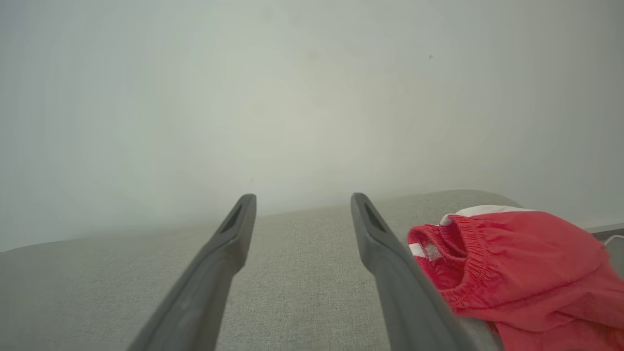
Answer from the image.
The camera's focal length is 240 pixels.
Quick one: depth of the point at (299, 337)? (Unit: cm) A rough figure will do.
=> 21 cm from the camera.
I need to know: is the point at (537, 228) over 10 cm from the camera? Write 1 for yes and 0 for no.
=> 1
Checking: how far is the point at (495, 313) from my camera right now? (Unit: cm) A rough figure will do.
=> 18 cm or so.
Range to the point at (345, 48)? (Unit: cm) A rough figure will do.
=> About 40 cm.
the point at (103, 186) vs the point at (427, 102), which is further away
=> The point at (103, 186), by depth.
If you stretched a string from the point at (103, 186) straight to the point at (299, 337), how long would it be? (Unit: cm) A rough figure will do.
=> Looks like 59 cm.
What depth would a depth sensor at the camera report for the point at (389, 131)? (Unit: cm) A rough figure will do.
=> Depth: 46 cm.
